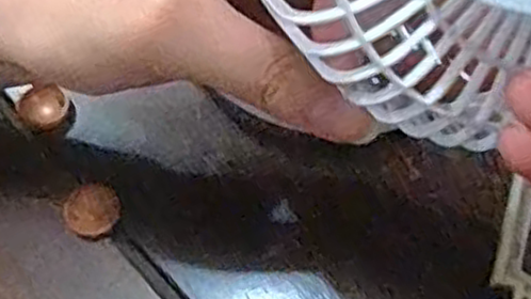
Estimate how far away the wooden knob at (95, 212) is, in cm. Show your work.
Opposite edges: (62, 212), (121, 212)
Real size ~ 2.3 cm
Apparent size = 121 - 62 = 59 px
Focal length ~ 770 px
Depth = focal length * real size / apparent size = 770 * 2.3 / 59 = 30.0 cm
